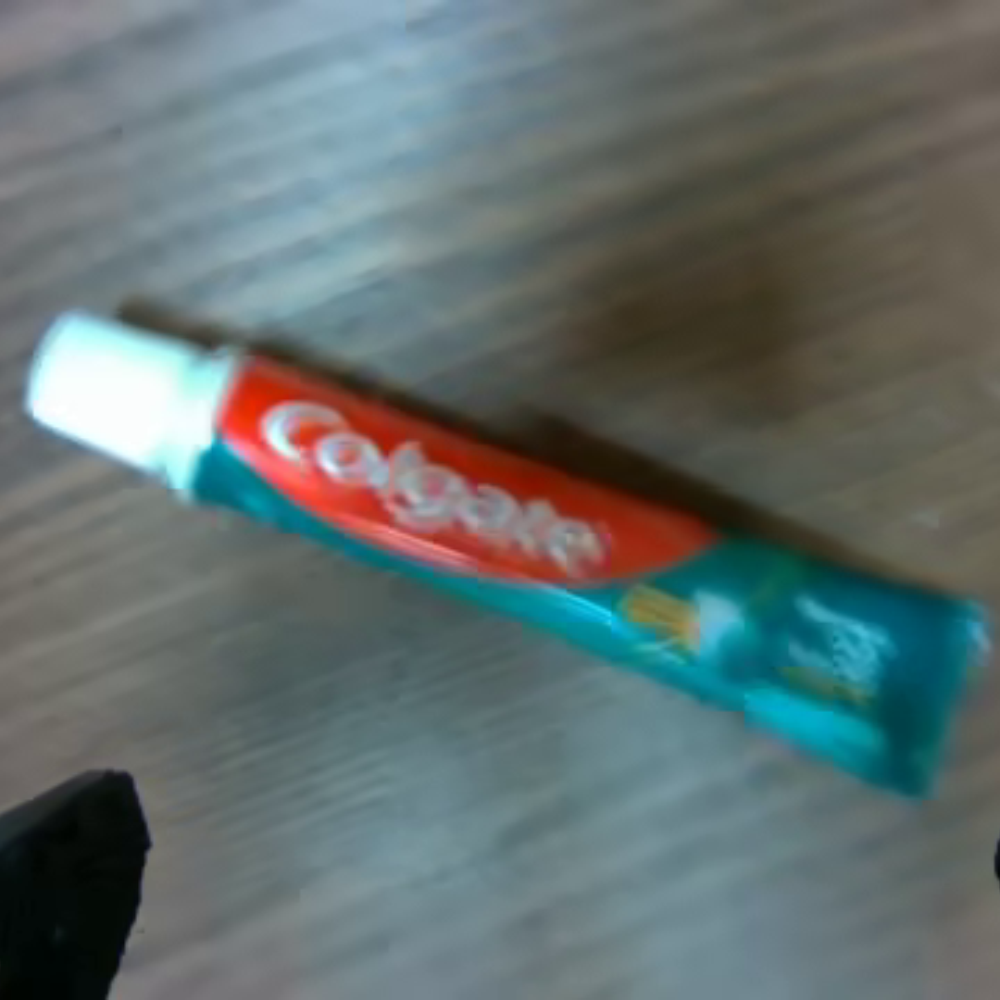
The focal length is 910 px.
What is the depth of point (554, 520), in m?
0.125
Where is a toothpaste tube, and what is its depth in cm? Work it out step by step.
Position in the image: (804, 643)
Opposite edges: (31, 383), (954, 704)
Size in pixels = √((954 − 31)² + (704 − 383)²) = 977 px
True size ≈ 14.3 cm
Distance = focal length × true size / size in pixels = 910 × 14.3 / 977 = 13.3 cm
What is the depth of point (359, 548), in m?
0.124
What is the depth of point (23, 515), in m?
0.137
